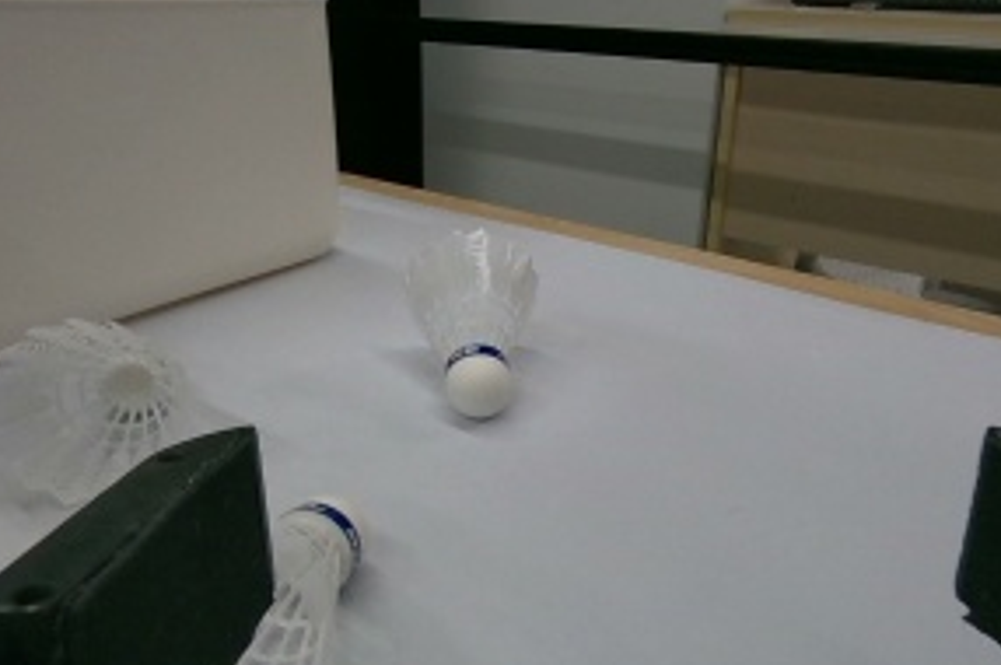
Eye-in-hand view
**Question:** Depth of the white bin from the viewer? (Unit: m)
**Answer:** 0.342 meters

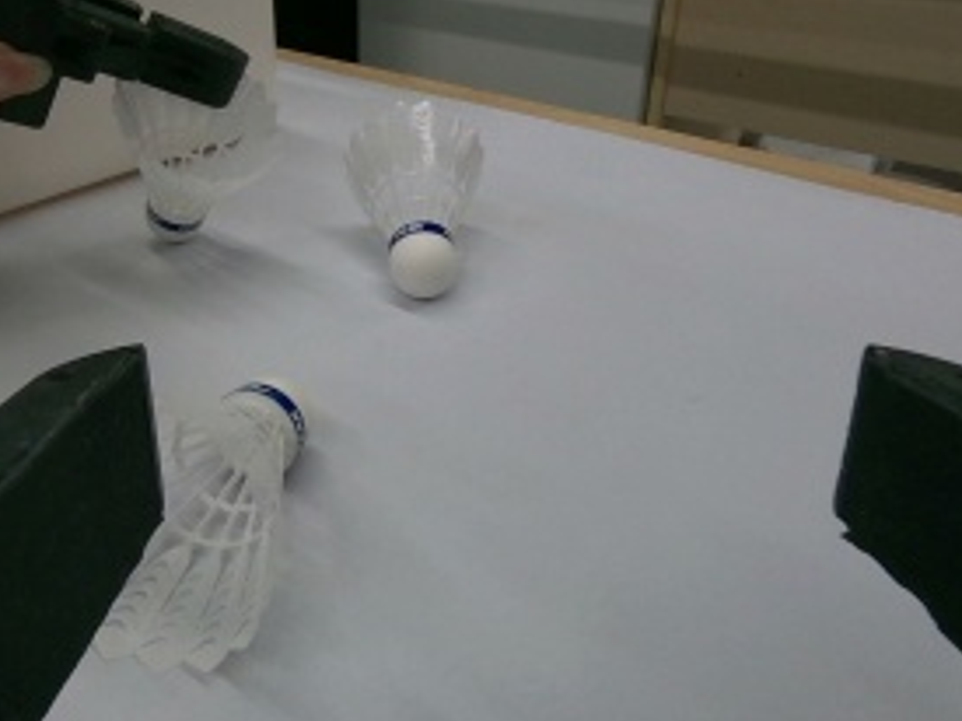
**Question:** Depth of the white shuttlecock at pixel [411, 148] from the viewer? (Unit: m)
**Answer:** 0.307 meters

